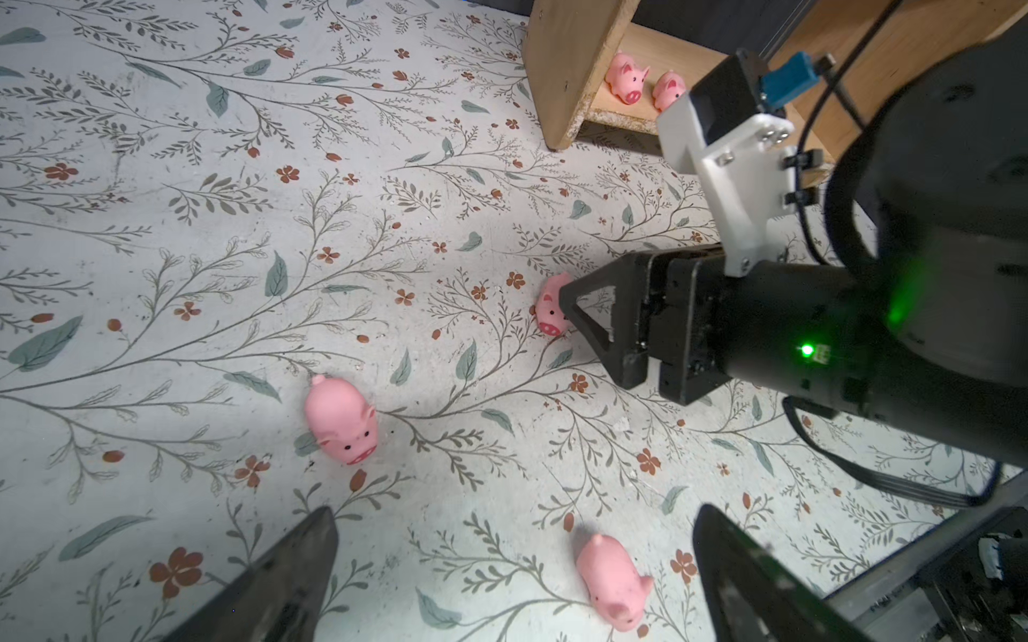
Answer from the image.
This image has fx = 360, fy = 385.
<question>Estimate the distance from the camera to the pink pig seen at (340, 415).</question>
<answer>about 7.8 inches</answer>
<question>How far away from the viewer does the corner pig seen at (626, 76) sit?</question>
<answer>about 13.8 inches</answer>
<question>Okay, and how long is the pink pig seen at (340, 415)?</question>
<answer>about 1.9 inches</answer>
<question>Please give distance of the pink pig seen at (340, 415) from the corner pig seen at (626, 76).</question>
<answer>about 14.7 inches</answer>
